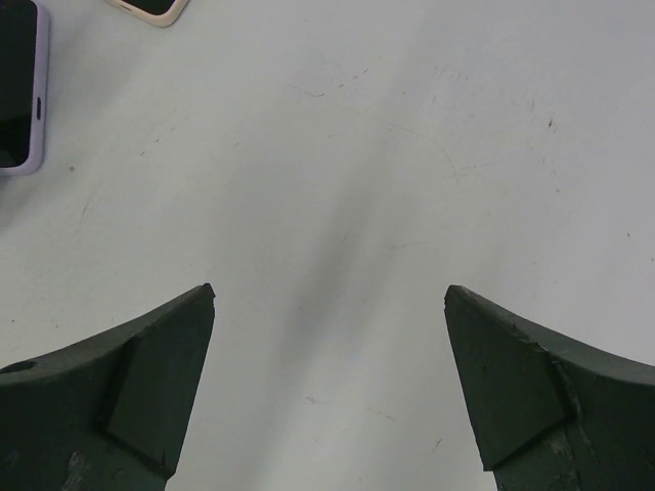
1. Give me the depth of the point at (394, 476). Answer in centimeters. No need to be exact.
30 cm
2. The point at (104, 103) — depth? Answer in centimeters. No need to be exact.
33 cm
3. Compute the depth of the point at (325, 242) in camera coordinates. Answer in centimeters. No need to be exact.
32 cm
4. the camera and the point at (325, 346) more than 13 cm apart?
yes
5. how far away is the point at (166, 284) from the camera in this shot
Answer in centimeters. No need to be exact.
31 cm
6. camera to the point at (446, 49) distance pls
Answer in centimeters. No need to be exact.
35 cm
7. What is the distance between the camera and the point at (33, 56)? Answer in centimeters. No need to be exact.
32 cm
